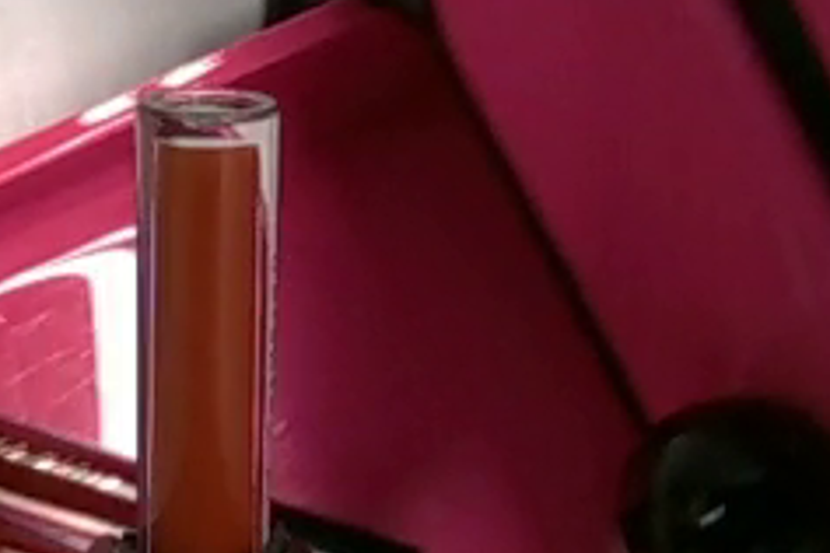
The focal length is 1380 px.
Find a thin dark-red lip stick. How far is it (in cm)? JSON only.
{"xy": [204, 138], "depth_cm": 11.9}
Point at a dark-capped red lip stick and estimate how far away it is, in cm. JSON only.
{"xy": [8, 467], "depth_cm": 21.6}
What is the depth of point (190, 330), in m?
0.126
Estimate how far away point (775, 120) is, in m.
0.151
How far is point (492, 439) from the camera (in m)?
0.253
